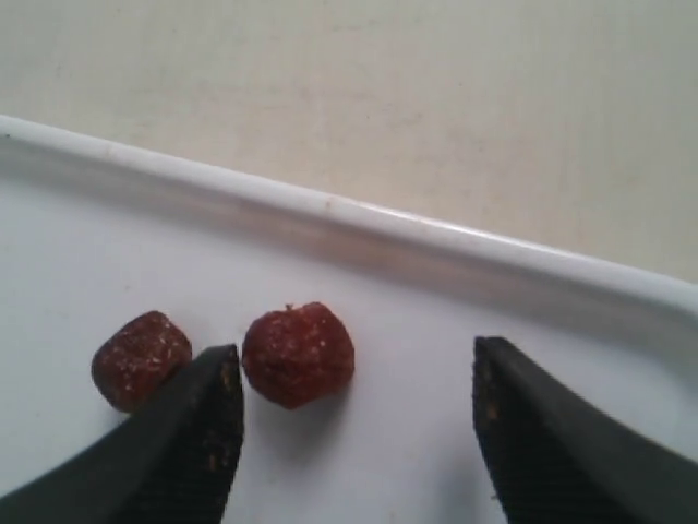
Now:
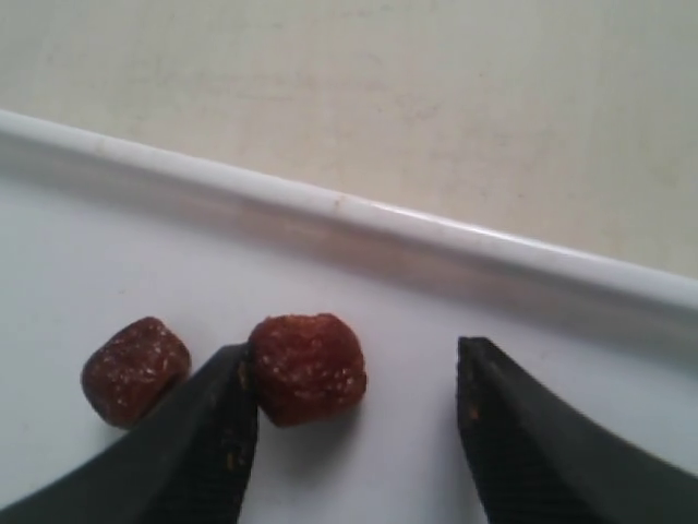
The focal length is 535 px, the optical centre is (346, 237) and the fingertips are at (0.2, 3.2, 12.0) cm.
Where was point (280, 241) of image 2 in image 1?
[275, 240]
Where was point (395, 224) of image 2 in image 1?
[380, 223]
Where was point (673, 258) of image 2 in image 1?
[639, 254]
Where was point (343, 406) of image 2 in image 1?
[334, 390]
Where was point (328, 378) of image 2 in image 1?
[321, 365]
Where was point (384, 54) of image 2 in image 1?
[372, 66]
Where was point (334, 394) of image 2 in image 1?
[326, 379]
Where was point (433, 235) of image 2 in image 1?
[416, 233]
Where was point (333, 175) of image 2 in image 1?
[324, 177]
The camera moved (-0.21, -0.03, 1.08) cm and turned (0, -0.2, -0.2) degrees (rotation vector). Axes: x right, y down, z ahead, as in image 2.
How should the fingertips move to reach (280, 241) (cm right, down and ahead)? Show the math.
In image 1: (275, 240)
Lens distortion: small
Without the rotation = (275, 240) rotated by (0, 0.2, 0.2) degrees = (277, 240)
Parallax in x = 277 − 280 = -3 px, too small to triangulate
Estimated depth ≈ 14.4 cm
Right of the camera = (x − centre x) × depth ÷ focal length = (280 − 346) × 14.4 ÷ 535 = -1.8 cm
Down from the camera = (y − centre y) × depth ÷ focal length = (241 − 237) × 14.4 ÷ 535 = 0.1 cm
From the fingertips = (right, down, depth) − fingertips = (-1.8, 0.1, 14.4) − (0.2, 3.2, 12.0) = (-2.0, -3.1, 2.4) cm
Is that point where the fingertips would close? no
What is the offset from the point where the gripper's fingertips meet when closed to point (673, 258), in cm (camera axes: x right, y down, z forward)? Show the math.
In image 1: (639, 254)
Lens distortion: small
Without the rotation = (639, 254) rotated by (0, 0.2, 0.2) degrees = (641, 255)
Parallax in x = 641 − 673 = -32 px
Pixels from centre = 641 − 346 = 295 px
Depth = (focal length × move right − pixels from centre × move ahead) ÷ parallax = (535 × (-0.21) − 295 × 1.08) ÷ (-32) = (-112.35 − 318.6) ÷ (-32) = -430.95 ÷ (-32) = 13.5 cm
Right of the camera ≈ 8.1 cm
Down from the camera ≈ 0.5 cm
From the fingertips = (right, down, depth) − fingertips = (8.1, 0.5, 13.5) − (0.2, 3.2, 12.0) = (7.9, -2.7, 1.5) cm
Is that point where the fingertips would close? no
